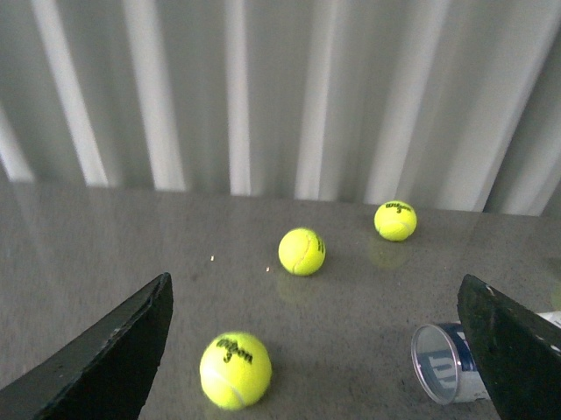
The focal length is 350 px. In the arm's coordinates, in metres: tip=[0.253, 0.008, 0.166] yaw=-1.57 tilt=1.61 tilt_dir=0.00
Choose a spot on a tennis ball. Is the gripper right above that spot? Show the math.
Tennis ball: pixel (237, 371)
Spot straight below the gripper: below the picture
Offset right in the picture ≈ -0.039 m
Offset up in the picture ≈ 0.131 m
Picture right, in the arm's axes = (cos(yaw), sin(yaw)) = (cos(-1.57), sin(-1.57)) = (0.001, -1.000)
Picture up, in the arm's axes = (-sin(yaw), cos(yaw)) = (1.000, 0.001)
Move = offset right * picture right + offset up * picture up = -0.039 * (0.001, -1.000) + 0.131 * (1.000, 0.001) = (0.131, 0.039) m
Goal = tip + move = (0.253, 0.008) + (0.131, 0.039) = (0.384, 0.047) m
Length of the move = sqrt(0.131^2 + 0.039^2) = 0.137 m
Lined up (within 0.02 m)? 0.137 >= 0.02, so no
